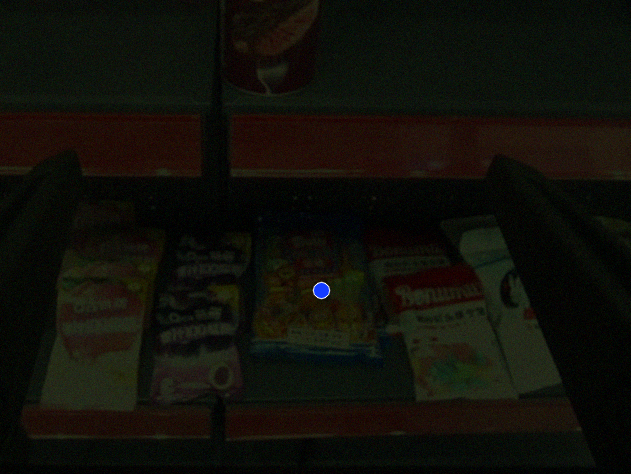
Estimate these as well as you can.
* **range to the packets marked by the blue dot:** 0.682 metres
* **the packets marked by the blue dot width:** 0.157 metres
